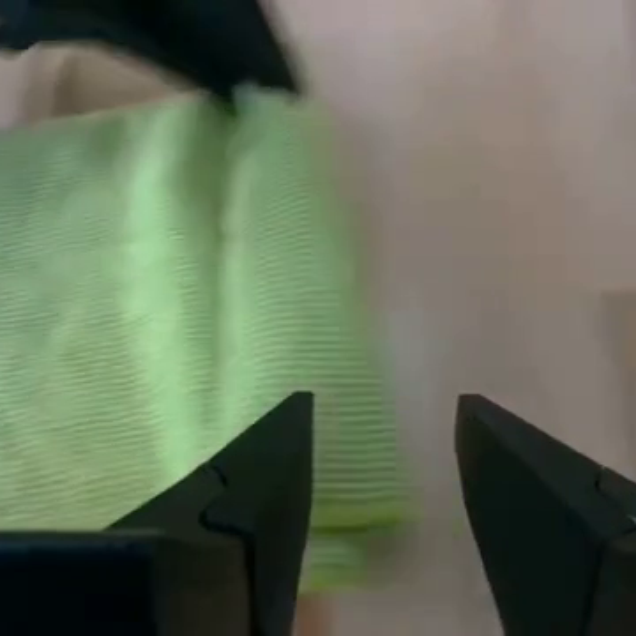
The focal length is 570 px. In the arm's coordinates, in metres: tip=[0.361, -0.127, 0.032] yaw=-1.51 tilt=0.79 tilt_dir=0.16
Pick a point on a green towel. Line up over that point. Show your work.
Green towel: at (149, 302)
Where the gripper would land: (399, 454)
Gap right in the image ≈ -0.069 m
Gap up in the image ≈ 0.044 m
Image right, in the arm's axes = (cos(yaw), sin(yaw)) = (cos(-1.51), sin(-1.51)) = (0.061, -0.998)
Image up, in the arm's axes = (-sin(yaw), cos(yaw)) = (0.998, 0.061)
Move = gap right × image right + gap up × image up = -0.069 × (0.061, -0.998) + 0.044 × (0.998, 0.061) = (0.040, 0.072) m
New position = tip + move = (0.361, -0.127) + (0.040, 0.072) = (0.401, -0.055) m
Distance to move = √(0.040² + 0.072²) = 0.082 m
Lined up before moving (within 0.02 m)? 0.082 ≥ 0.02, so no
